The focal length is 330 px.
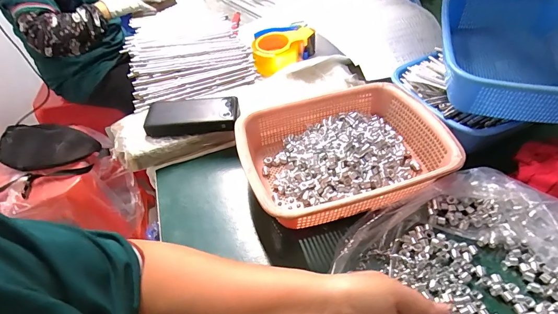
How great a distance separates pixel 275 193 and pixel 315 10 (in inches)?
22.74

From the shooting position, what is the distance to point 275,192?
492mm

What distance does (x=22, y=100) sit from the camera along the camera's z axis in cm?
109.6

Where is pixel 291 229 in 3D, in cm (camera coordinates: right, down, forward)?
(1.8, 9.9, 44.8)

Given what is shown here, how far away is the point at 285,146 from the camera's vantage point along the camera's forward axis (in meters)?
0.553

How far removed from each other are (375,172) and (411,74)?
0.214 meters

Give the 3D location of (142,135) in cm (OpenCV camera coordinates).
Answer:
(-22.9, -3.7, 55.2)

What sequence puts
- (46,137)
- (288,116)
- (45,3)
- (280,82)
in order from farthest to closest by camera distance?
(46,137) → (45,3) → (280,82) → (288,116)

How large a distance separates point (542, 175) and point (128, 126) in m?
0.619

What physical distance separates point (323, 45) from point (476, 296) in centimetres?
60.3

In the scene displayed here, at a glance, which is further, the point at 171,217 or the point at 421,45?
the point at 421,45

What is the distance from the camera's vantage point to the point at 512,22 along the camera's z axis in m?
0.589

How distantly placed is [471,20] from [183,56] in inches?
21.89

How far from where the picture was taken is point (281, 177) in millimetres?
505

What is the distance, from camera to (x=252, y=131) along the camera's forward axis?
53.7cm

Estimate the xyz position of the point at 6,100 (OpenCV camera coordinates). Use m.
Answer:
(-0.914, -0.190, 1.100)

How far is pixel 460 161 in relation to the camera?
42.8 cm

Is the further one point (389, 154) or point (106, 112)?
point (106, 112)

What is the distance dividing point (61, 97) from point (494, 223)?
1217 mm

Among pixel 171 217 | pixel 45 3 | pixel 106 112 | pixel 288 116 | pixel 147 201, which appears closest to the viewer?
pixel 171 217

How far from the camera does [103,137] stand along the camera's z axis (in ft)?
3.386

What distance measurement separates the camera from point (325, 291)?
0.943 ft

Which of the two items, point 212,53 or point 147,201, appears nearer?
point 212,53
